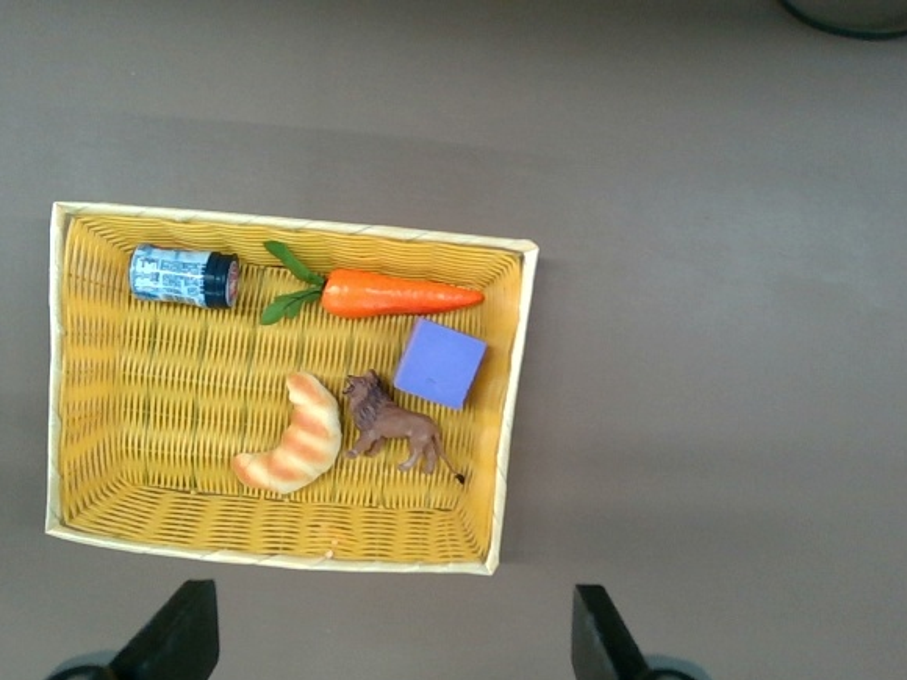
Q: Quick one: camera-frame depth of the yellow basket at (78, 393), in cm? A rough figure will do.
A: 52 cm
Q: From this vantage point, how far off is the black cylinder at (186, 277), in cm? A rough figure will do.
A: 50 cm
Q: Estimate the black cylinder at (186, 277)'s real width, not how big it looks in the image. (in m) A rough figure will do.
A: 0.04 m
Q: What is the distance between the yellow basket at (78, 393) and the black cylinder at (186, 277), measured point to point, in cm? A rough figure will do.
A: 14 cm
